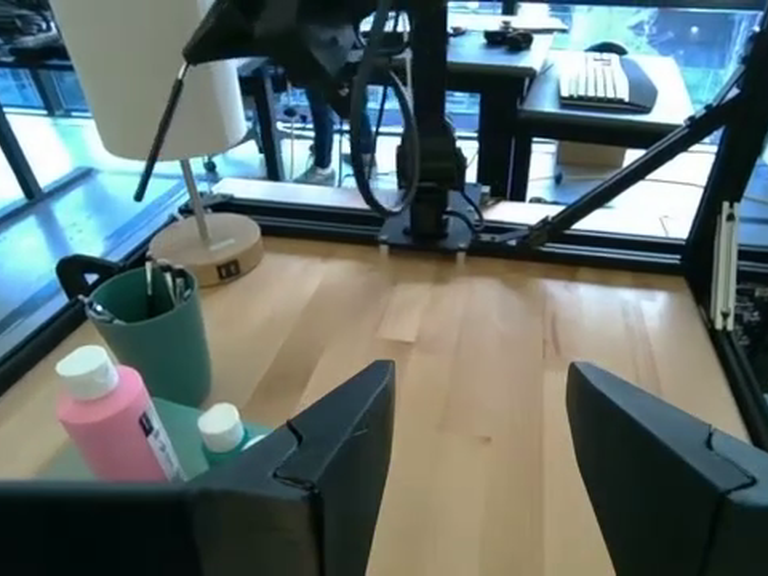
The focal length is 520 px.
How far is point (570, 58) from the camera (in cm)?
130.9
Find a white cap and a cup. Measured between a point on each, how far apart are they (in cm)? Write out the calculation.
White cap: at (87, 370), depth ≈ 30.4 cm
Cup: at (156, 343), depth ≈ 42.1 cm
Offset across the image ≈ 2.2 cm
Depth offset = 42.1 − 30.4 = 11.7 cm
Distance = √(offset across the image² + depth offset²) = √(2.2² + 11.7²) = 11.9 cm
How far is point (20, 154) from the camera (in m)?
2.574
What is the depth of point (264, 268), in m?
0.689
